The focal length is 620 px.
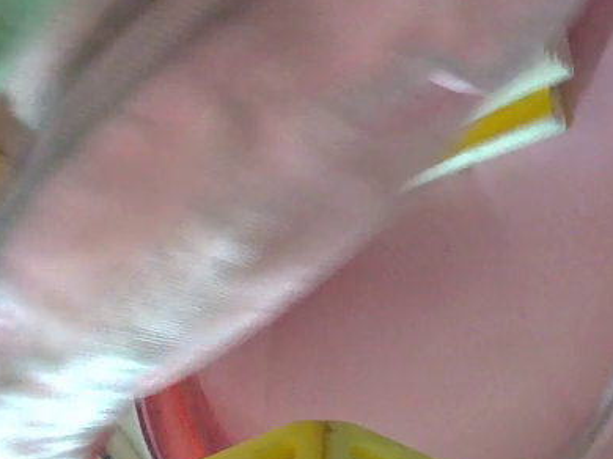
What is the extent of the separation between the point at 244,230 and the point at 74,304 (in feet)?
0.12

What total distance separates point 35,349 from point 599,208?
0.587 ft

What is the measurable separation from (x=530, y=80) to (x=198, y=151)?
133 mm

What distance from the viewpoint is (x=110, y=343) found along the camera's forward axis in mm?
117

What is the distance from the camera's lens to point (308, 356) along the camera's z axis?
0.954ft

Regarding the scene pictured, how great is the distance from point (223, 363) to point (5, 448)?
0.19m

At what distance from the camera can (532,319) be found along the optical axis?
224 millimetres

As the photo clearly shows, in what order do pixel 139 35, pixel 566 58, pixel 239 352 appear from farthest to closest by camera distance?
pixel 239 352, pixel 566 58, pixel 139 35

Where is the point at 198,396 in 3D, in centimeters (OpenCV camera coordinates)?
(-5.6, 8.8, 32.4)

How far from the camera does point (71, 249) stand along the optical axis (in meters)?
0.11

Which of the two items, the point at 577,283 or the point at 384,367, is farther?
the point at 384,367

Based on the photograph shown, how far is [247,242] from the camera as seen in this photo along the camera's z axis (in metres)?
0.11

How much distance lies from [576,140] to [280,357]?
0.17 meters

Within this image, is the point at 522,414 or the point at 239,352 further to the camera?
the point at 239,352

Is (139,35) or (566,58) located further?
(566,58)

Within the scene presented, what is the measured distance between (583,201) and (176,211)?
0.16 meters

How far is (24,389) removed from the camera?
0.12 m

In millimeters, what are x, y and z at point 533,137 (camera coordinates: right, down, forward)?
(78, -32, 212)

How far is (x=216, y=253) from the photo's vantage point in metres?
0.11

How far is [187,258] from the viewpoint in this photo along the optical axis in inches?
4.33

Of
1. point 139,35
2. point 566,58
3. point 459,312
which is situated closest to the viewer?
point 139,35

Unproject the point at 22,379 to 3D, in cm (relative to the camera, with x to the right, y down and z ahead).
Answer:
(-5.6, 3.0, 12.2)

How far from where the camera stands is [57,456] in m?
0.14
